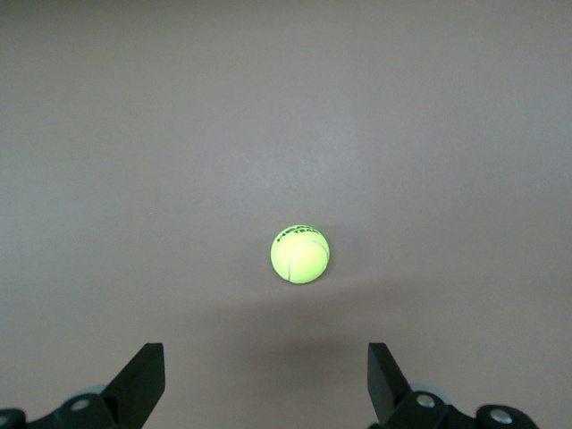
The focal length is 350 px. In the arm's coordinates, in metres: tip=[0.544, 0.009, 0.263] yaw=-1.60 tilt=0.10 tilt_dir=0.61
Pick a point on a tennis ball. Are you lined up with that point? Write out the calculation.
Tennis ball: pixel (300, 249)
Spot straight below the gripper: (291, 273)
Offset right in the image ≈ 0.011 m
Offset up in the image ≈ 0.025 m
Image right, in the arm's axes = (cos(yaw), sin(yaw)) = (cos(-1.60), sin(-1.60)) = (-0.029, -1.000)
Image up, in the arm's axes = (-sin(yaw), cos(yaw)) = (1.000, -0.029)
Move = offset right · image right + offset up · image up = 0.011 · (-0.029, -1.000) + 0.025 · (1.000, -0.029) = (0.025, -0.012) m
New position = tip + move = (0.544, 0.009) + (0.025, -0.012) = (0.569, -0.003) m
Length of the move = √(0.025² + (-0.012)²) = 0.028 m
Lined up (within 0.02 m)? 0.028 ≥ 0.02, so no
